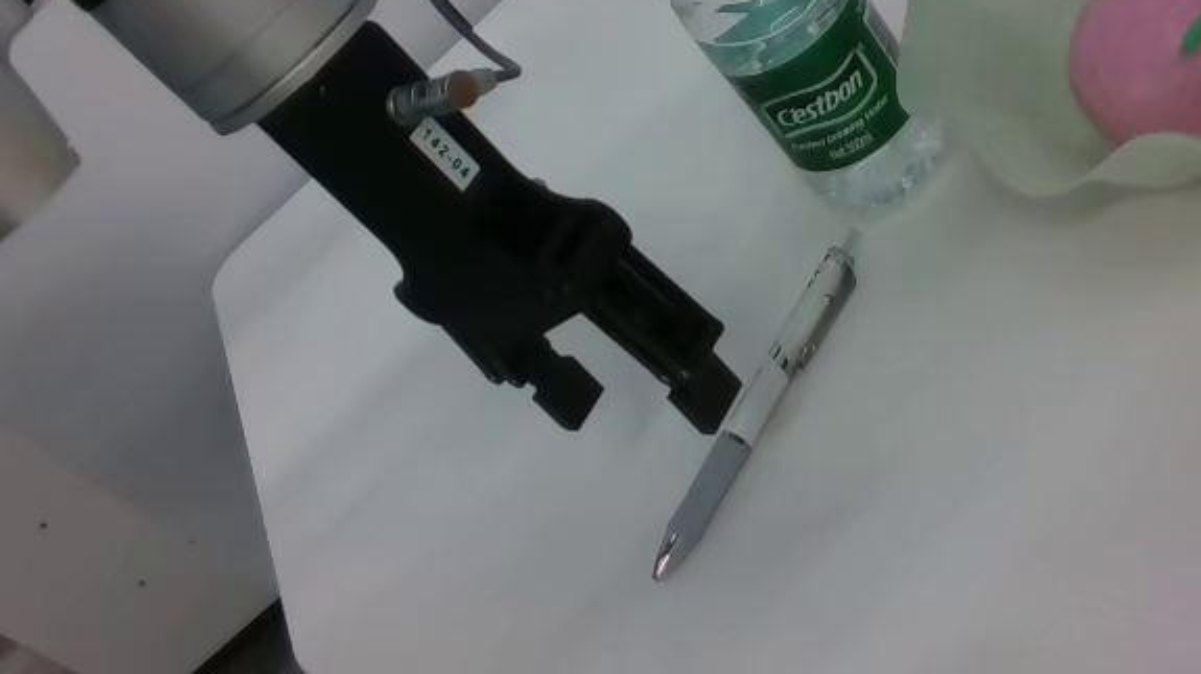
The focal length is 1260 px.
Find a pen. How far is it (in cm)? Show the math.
Pixel: (757, 412)
Opposite edges: (651, 577), (851, 251)
Size in the image = sqrt((851 - 651)**2 + (577 - 251)**2) = 382 px
Physical size ~ 13.8 cm
Distance = focal length * physical size / size in the image = 1260 * 13.8 / 382 = 45.5 cm
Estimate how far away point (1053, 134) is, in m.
0.43
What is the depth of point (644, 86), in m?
0.66
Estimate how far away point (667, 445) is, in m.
0.47
